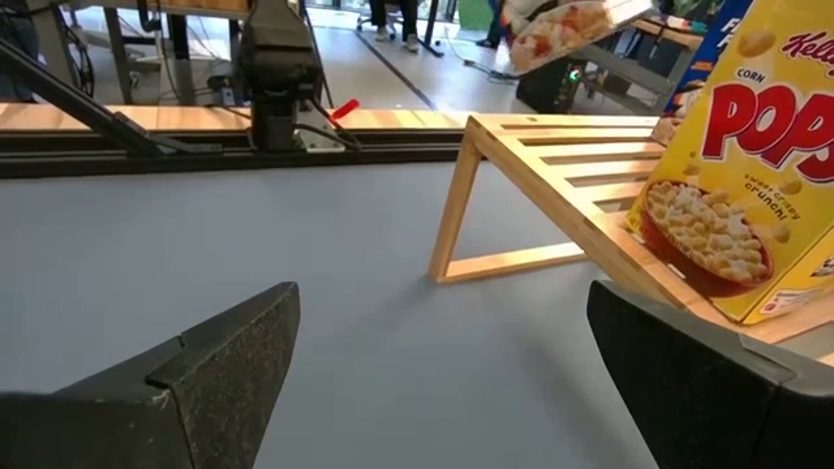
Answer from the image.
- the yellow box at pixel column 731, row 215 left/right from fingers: 12.2 cm right
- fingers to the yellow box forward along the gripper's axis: 7.0 cm
